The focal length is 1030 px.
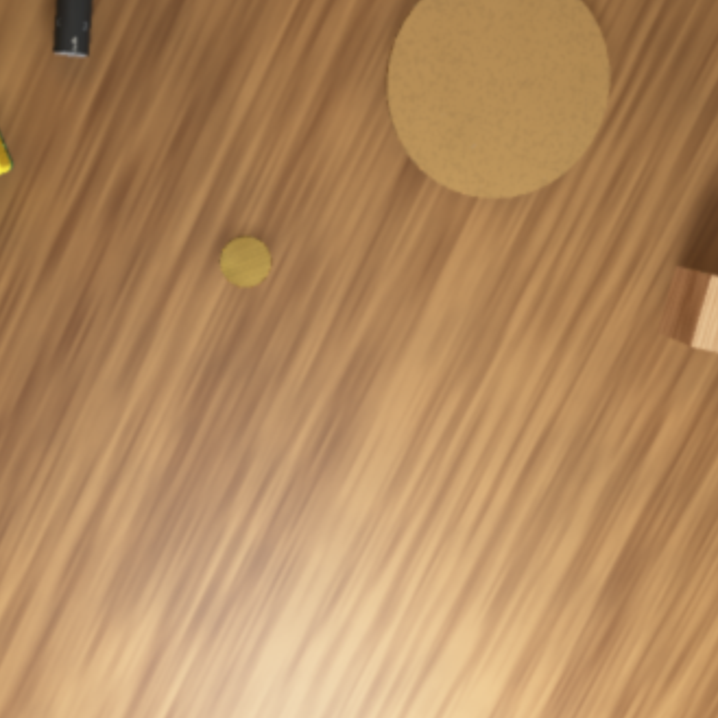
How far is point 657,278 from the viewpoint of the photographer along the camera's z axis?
47.2cm

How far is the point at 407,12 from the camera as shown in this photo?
16.78 inches

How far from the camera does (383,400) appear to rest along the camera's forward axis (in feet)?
1.51

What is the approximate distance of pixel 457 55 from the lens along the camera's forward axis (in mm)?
430

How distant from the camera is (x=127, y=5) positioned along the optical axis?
40.5 centimetres

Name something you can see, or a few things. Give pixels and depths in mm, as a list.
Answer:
- coaster (498, 81): 436 mm
- coin (245, 260): 435 mm

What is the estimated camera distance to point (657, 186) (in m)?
0.46

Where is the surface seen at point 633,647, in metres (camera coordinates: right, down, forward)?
(0.130, 0.137, 0.512)

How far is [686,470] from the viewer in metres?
0.50

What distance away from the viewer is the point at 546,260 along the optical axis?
0.46 m
